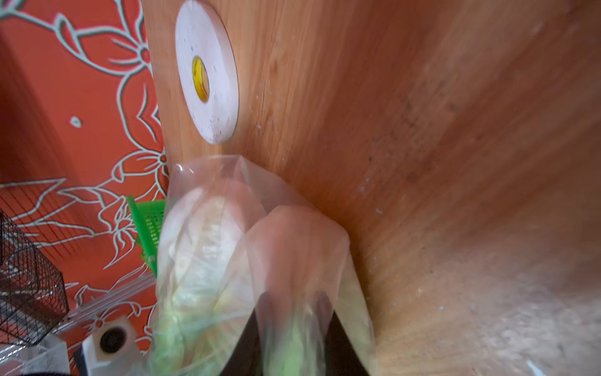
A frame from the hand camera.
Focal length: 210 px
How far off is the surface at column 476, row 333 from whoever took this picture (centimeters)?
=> 9
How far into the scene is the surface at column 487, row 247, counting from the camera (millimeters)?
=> 82
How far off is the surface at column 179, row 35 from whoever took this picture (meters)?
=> 0.22
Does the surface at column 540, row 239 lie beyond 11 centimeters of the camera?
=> no
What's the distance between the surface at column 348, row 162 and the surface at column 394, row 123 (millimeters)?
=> 31
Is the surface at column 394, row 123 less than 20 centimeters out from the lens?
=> yes
